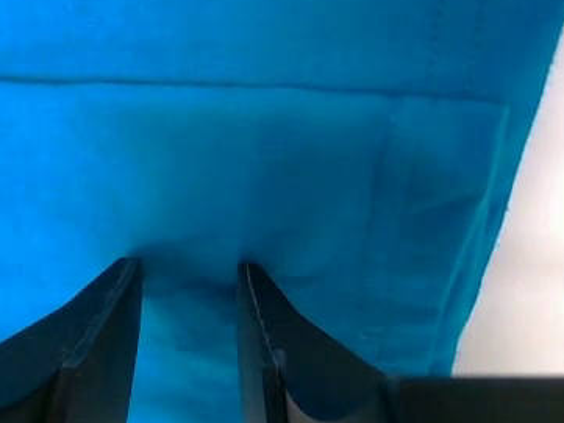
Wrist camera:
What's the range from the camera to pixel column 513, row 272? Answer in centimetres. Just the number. 14.2
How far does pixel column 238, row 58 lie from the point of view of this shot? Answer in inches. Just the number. 4.6
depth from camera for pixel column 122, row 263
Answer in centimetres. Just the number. 14.2
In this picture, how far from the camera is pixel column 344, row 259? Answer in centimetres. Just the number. 13.8
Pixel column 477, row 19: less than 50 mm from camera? no
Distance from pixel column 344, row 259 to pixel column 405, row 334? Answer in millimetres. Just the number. 25
